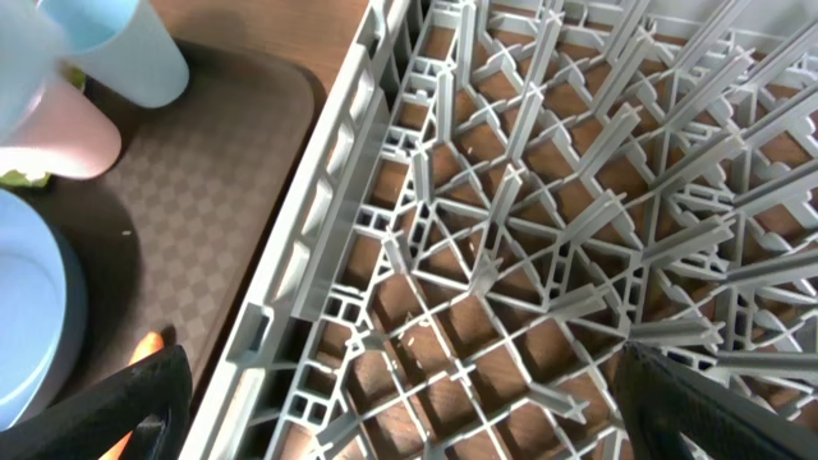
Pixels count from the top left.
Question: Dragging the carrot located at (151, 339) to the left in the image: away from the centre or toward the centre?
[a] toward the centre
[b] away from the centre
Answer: [b]

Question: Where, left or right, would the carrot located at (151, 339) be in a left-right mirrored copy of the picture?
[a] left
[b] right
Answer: [b]

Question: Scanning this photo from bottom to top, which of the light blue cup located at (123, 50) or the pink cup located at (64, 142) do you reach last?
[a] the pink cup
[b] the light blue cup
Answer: [b]

